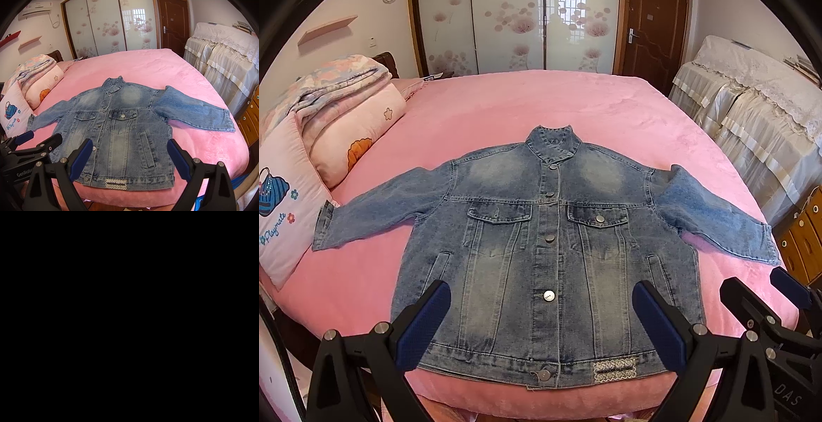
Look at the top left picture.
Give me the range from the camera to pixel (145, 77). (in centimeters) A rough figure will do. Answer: 66 cm.
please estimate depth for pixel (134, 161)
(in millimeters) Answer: 290 mm.
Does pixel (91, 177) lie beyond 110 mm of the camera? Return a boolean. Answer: True
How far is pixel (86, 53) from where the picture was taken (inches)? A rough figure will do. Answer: 80 in.
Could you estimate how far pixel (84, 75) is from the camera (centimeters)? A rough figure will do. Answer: 90 cm.
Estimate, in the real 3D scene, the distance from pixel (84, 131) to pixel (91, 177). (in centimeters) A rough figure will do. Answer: 20 cm.
